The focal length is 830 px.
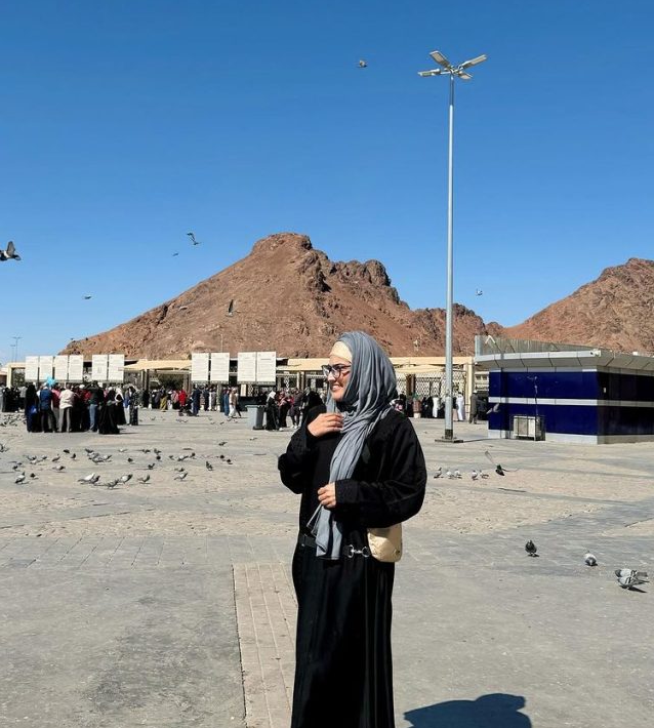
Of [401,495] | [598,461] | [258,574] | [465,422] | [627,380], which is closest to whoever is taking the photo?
[401,495]

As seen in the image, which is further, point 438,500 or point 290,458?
point 438,500

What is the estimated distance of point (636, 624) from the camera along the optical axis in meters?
5.90

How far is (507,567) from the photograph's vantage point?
776cm

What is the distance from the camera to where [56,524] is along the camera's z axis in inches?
374

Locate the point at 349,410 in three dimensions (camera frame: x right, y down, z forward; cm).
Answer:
(8, 18, 312)

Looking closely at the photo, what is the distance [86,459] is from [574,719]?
1530 centimetres

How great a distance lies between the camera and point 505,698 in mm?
4399

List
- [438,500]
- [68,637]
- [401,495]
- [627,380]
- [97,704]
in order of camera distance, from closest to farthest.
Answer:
[401,495] < [97,704] < [68,637] < [438,500] < [627,380]

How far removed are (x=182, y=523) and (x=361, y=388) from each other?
7.18 metres

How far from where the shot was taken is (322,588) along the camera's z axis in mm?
3048

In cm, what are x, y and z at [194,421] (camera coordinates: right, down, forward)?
(-613, 269, 3837)

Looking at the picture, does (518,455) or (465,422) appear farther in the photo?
(465,422)

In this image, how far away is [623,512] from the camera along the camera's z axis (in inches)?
449

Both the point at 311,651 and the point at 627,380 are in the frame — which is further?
the point at 627,380

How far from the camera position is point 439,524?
33.3ft

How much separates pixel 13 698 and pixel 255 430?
27676 millimetres

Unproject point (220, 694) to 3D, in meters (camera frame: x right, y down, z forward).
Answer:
(-0.55, 1.72, 4.35)

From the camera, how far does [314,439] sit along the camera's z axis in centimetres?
311

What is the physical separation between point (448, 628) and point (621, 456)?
17.8 meters

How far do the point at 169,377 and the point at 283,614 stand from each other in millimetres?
68656

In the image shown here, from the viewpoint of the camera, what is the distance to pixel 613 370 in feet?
89.0

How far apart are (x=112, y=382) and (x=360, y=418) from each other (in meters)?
49.2
